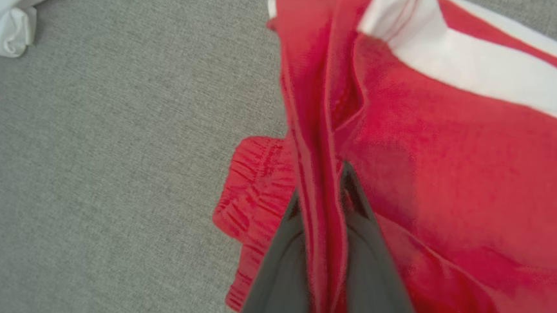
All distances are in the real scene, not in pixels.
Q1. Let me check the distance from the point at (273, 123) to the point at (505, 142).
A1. ~4.4 in

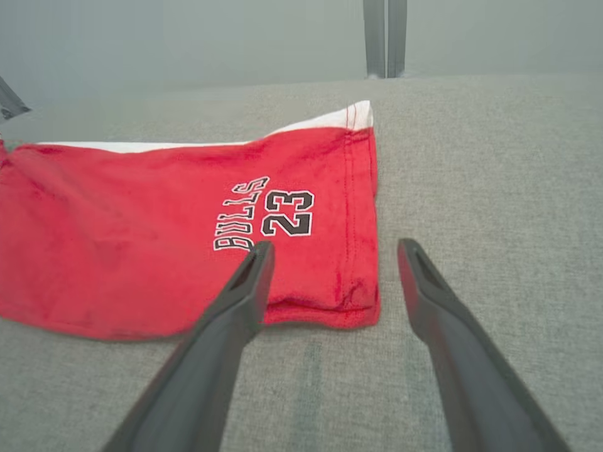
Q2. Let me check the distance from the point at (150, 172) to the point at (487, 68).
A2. ~24.2 in

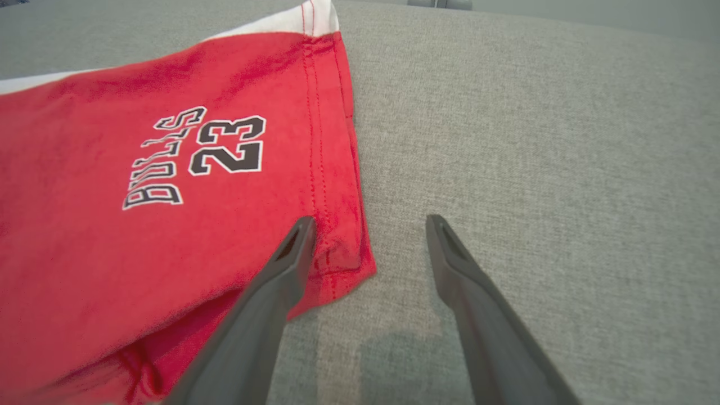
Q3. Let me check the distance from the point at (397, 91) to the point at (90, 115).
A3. ~6.5 in

